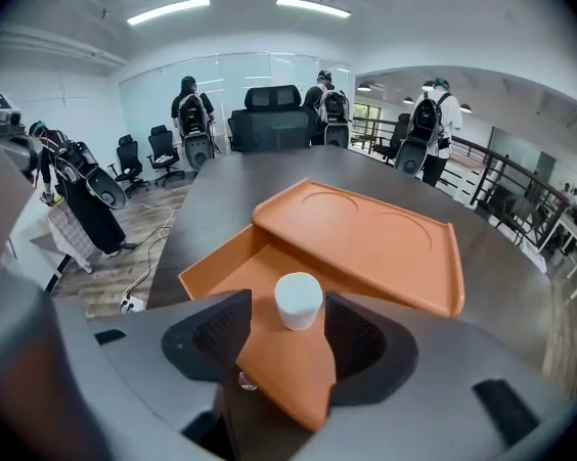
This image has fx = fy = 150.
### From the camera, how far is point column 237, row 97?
~2522 mm

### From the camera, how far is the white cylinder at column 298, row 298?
~130 mm

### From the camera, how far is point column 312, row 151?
~779 mm

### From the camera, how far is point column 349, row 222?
~197 mm

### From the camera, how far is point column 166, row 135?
~2325 mm

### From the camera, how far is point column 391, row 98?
~4201 mm

